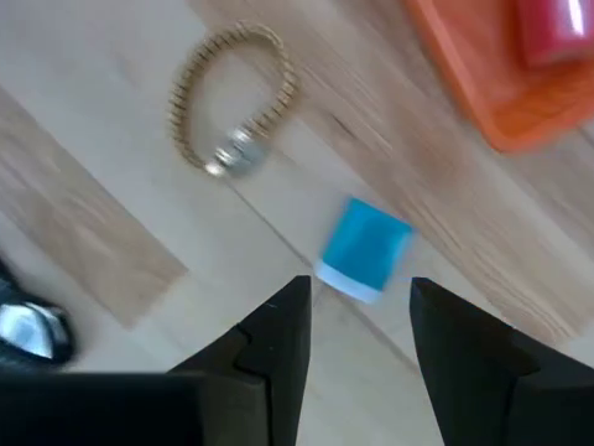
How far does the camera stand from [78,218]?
20.1 centimetres

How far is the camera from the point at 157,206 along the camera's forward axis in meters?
0.194

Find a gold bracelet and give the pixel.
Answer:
[232, 110]

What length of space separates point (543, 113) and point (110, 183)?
0.183 meters

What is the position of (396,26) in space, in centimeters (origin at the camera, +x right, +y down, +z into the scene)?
(4.2, -8.3, 16.7)

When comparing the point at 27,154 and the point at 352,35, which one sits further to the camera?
the point at 27,154

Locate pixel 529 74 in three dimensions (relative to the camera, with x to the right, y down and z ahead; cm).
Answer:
(9.5, -6.1, 15.7)

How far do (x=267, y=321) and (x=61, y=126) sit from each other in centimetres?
17.3

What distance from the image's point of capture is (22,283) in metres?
0.210

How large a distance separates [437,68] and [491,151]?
4.2 cm

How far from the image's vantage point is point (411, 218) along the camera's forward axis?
6.86 inches

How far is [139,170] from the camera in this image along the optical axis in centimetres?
19.3

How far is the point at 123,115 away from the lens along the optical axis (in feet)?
0.630

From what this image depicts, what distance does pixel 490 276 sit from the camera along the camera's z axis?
171 millimetres

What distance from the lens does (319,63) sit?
0.174m

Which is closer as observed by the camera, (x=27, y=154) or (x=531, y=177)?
(x=531, y=177)

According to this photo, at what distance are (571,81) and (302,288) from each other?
124 millimetres

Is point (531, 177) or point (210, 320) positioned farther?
point (210, 320)
